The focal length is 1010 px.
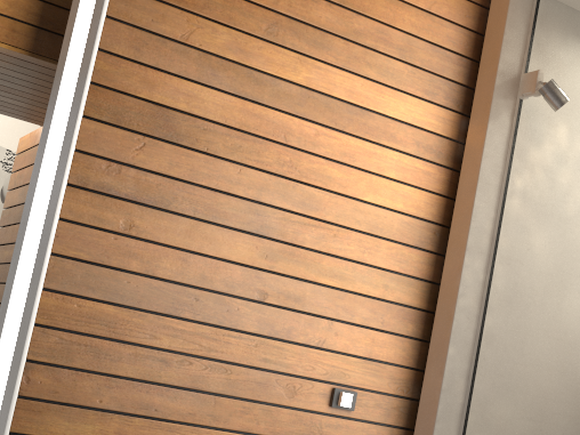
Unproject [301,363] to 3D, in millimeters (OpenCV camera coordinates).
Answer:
(51, 618, 4252)

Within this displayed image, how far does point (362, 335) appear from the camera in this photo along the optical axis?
4393mm

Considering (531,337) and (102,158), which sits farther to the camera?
(531,337)

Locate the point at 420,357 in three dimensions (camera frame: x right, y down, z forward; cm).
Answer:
(59, 63, 453)

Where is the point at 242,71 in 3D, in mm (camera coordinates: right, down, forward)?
(-193, -600, 4199)

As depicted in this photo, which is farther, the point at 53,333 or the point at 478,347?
the point at 478,347

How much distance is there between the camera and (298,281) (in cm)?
426

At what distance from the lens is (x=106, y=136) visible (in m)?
3.92

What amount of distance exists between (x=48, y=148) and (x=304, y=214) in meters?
1.08

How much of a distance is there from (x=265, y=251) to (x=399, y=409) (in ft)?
3.14

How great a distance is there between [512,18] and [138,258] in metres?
2.05

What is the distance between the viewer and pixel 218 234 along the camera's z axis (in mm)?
4106

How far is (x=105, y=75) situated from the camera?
393 centimetres

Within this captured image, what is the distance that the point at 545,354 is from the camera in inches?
182

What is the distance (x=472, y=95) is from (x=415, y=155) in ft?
1.44

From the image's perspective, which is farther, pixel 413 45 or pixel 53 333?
pixel 413 45

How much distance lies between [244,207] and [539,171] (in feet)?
4.74

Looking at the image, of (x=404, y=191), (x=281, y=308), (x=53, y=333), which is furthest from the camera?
(x=404, y=191)

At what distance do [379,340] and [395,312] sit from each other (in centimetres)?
15

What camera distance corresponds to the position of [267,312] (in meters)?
4.19

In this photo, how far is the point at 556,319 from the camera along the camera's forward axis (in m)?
4.67

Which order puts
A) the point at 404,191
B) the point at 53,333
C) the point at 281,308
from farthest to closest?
the point at 404,191 → the point at 281,308 → the point at 53,333

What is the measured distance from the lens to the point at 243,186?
13.7 ft
